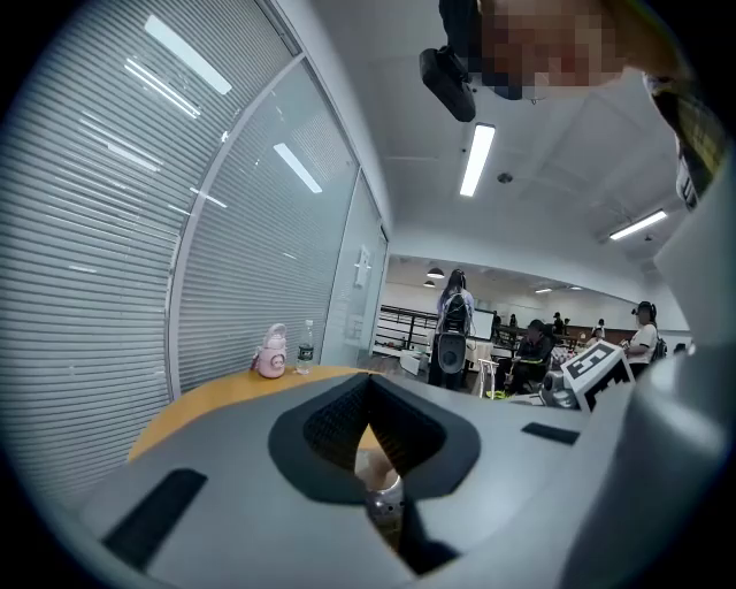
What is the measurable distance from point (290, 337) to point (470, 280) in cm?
502.0

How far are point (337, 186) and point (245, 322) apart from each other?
1.14 meters

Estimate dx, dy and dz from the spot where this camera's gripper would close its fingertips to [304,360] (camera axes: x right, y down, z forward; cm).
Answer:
(-27.3, 23.1, 55.5)

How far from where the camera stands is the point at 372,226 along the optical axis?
7.317ft

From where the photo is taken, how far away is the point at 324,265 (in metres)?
1.26

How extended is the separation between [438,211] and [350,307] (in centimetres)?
308.2

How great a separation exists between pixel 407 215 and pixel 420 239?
63.2cm

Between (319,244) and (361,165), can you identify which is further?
(361,165)

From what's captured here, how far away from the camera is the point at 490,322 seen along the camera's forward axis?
2288 millimetres

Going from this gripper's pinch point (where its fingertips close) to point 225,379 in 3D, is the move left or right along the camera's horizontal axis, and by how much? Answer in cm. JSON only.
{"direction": "left", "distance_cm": 50.9}

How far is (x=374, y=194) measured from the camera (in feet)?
6.62

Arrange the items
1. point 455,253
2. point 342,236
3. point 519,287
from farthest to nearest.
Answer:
point 519,287
point 455,253
point 342,236

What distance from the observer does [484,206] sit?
10.391 ft

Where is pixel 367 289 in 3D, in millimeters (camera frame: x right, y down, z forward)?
(-12, -40, 2494)

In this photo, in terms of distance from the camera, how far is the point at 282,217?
2.562ft

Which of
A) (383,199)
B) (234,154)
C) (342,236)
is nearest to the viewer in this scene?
(234,154)

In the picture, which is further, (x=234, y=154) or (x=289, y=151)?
(x=289, y=151)

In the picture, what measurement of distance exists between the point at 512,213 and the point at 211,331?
16.682ft

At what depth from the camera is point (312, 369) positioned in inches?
28.06

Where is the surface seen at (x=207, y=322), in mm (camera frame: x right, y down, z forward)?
(-591, 113, 498)

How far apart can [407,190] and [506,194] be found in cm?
204.2

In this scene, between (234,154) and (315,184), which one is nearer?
(234,154)

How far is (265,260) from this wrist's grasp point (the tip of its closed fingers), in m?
0.81

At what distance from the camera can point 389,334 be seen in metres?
4.11

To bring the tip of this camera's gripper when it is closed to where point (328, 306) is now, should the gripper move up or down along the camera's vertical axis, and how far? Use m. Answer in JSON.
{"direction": "down", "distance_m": 0.068}

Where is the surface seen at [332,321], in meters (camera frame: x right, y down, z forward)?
(-0.321, 0.269, 1.545)

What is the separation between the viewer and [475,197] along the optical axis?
2997 millimetres
